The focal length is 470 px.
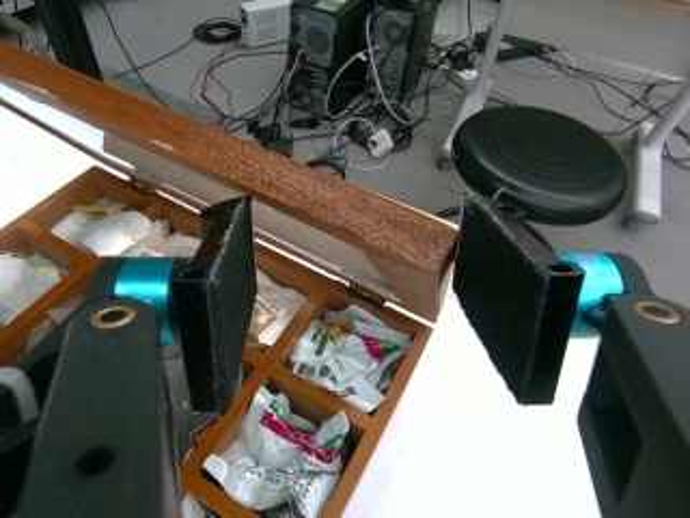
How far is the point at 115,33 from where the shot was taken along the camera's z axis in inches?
75.88

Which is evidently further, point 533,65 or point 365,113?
point 533,65

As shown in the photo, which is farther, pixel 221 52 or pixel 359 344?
pixel 221 52

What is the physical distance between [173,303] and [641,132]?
186.0 centimetres

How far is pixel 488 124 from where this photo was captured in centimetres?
89.5

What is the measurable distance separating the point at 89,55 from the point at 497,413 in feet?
4.615

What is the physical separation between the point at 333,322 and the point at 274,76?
1747 mm

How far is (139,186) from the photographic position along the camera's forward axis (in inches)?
12.25

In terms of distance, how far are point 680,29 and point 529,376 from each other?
1.648m

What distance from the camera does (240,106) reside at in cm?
167.3

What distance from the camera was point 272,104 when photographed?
1.666 meters

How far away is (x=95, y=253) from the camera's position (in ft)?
0.890

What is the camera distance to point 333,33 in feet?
4.634

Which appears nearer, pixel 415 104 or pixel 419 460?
pixel 419 460

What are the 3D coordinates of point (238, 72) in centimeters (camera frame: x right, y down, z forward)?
(-42.2, -73.6, 182.1)

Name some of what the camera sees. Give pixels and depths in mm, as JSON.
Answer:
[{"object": "raised lid", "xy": [186, 139], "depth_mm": 138}]

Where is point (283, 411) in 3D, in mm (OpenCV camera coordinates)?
(-30, 74, 225)

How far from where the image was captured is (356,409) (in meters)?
0.225
